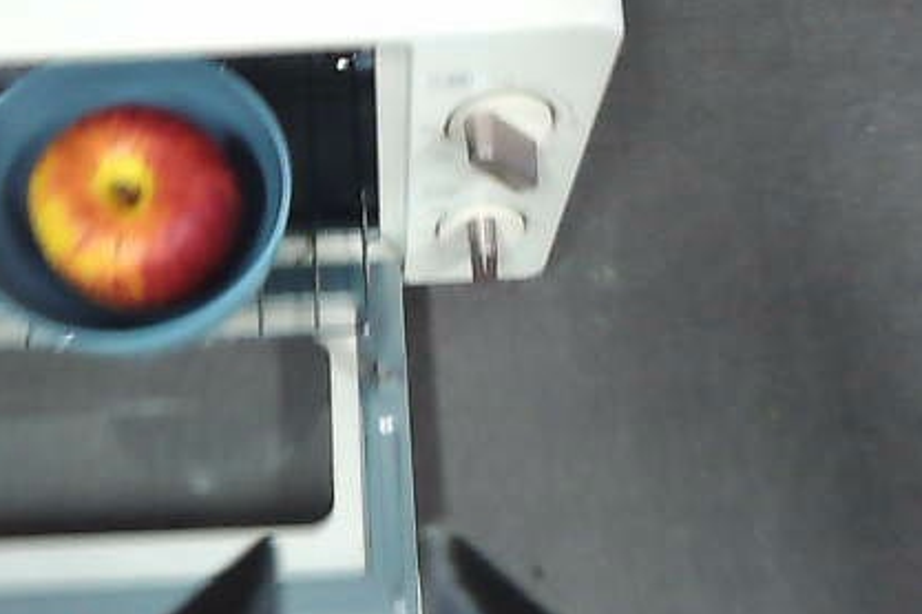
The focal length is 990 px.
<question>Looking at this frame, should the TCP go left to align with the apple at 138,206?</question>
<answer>yes</answer>
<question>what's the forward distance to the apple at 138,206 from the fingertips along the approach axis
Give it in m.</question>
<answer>Roughly 0.227 m ahead of the tips.</answer>
